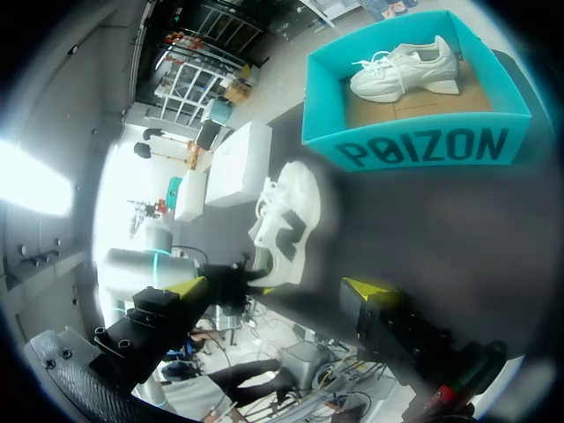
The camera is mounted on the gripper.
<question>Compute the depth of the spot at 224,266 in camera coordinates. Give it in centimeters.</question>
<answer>36.6 cm, roughly.</answer>
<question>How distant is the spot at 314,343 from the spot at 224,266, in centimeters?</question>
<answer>Looks like 112.2 cm.</answer>
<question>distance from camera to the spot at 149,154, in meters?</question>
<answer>Approximately 3.518 m.</answer>
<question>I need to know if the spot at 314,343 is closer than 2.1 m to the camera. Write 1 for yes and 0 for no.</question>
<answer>1</answer>
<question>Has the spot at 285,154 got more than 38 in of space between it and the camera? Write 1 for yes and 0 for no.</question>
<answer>0</answer>
